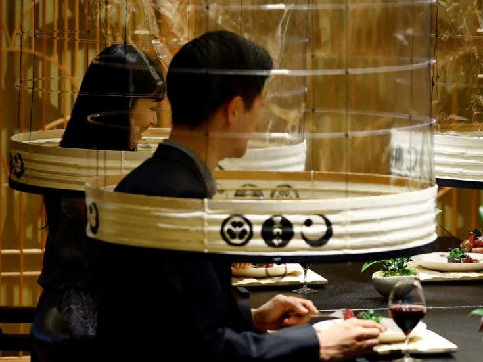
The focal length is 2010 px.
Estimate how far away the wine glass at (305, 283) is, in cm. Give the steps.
Endpoints: (304, 264), (304, 295)
True size ≈ 9.3 cm
Size in the image = 295 − 264 = 31 px
Depth = focal length × true size ÷ size in the image = 2010 × 9.3 ÷ 31 = 603.0 cm
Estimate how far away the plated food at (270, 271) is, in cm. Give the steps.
Endpoints: (232, 270), (301, 270)
True size ≈ 22.0 cm
Size in the image = 301 − 232 = 69 px
Depth = focal length × true size ÷ size in the image = 2010 × 22.0 ÷ 69 = 640.9 cm
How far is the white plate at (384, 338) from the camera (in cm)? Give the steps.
Endpoints: (316, 330), (426, 330)
True size ≈ 28.7 cm
Size in the image = 426 − 316 = 110 px
Depth = focal length × true size ÷ size in the image = 2010 × 28.7 ÷ 110 = 524.4 cm
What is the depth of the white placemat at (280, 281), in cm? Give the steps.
Endpoints: (232, 281), (325, 277)
True size ≈ 29.1 cm
Size in the image = √((325 − 232)² + (281 − 277)²) = 93 px
Depth = focal length × true size ÷ size in the image = 2010 × 29.1 ÷ 93 = 628.9 cm
